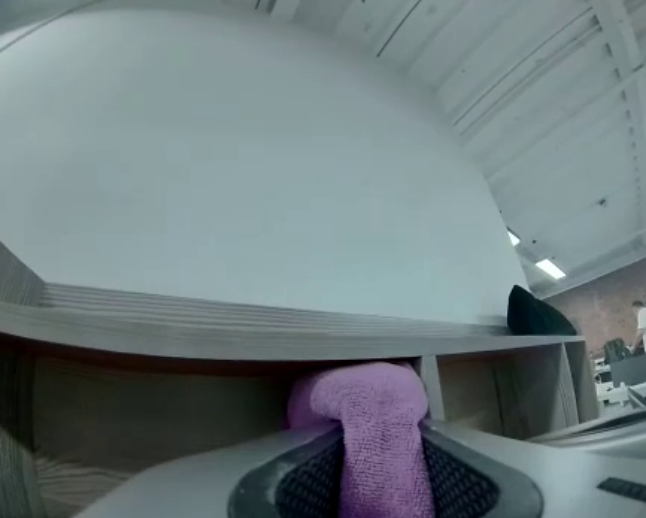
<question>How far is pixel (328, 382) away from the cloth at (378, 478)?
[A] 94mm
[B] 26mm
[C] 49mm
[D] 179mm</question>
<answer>[C]</answer>
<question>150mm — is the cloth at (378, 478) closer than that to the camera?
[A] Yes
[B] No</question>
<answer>[A]</answer>
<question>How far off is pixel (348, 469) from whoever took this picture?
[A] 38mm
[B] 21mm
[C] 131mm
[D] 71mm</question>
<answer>[D]</answer>
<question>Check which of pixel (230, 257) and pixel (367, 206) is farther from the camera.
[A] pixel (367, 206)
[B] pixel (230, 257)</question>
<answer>[A]</answer>
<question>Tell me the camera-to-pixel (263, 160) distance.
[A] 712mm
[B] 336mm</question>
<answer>[B]</answer>
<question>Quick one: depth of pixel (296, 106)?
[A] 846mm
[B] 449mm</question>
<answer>[B]</answer>
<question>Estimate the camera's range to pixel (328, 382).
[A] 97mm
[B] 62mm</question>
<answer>[A]</answer>
